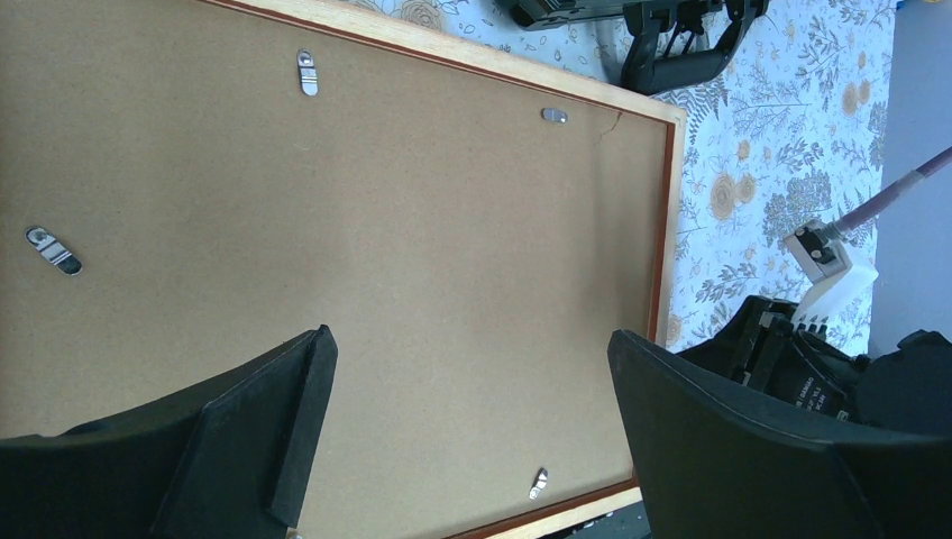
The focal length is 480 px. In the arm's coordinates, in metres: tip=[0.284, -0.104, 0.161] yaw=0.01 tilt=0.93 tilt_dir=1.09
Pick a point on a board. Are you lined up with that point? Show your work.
Board: at (382, 208)
Where the gripper would land if lowered straight down: (334, 287)
Error right in the image ≈ 0.029 m
Error up in the image ≈ 0.046 m
Image right, in the arm's axes = (cos(yaw), sin(yaw)) = (cos(0.01), sin(0.01)) = (1.000, 0.010)
Image up, in the arm's axes = (-sin(yaw), cos(yaw)) = (-0.010, 1.000)
Move = error right * image right + error up * image up = 0.029 * (1.000, 0.010) + 0.046 * (-0.010, 1.000) = (0.029, 0.046) m
New position = tip + move = (0.284, -0.104) + (0.029, 0.046) = (0.313, -0.058) m
Distance to move = sqrt(0.029^2 + 0.046^2) = 0.054 m
Lined up (within 0.02 m)? 0.054 >= 0.02, so no
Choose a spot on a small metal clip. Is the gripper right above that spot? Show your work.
Small metal clip: at (57, 255)
Where the gripper would land if lowered straight down: (334, 287)
Error right in the image ≈ -0.122 m
Error up in the image ≈ 0.022 m
Image right, in the arm's axes = (cos(yaw), sin(yaw)) = (cos(0.01), sin(0.01)) = (1.000, 0.010)
Image up, in the arm's axes = (-sin(yaw), cos(yaw)) = (-0.010, 1.000)
Move = error right * image right + error up * image up = -0.122 * (1.000, 0.010) + 0.022 * (-0.010, 1.000) = (-0.122, 0.021) m
New position = tip + move = (0.284, -0.104) + (-0.122, 0.021) = (0.162, -0.083) m
Distance to move = sqrt((-0.122)^2 + 0.021^2) = 0.124 m
Lined up (within 0.02 m)? 0.124 >= 0.02, so no
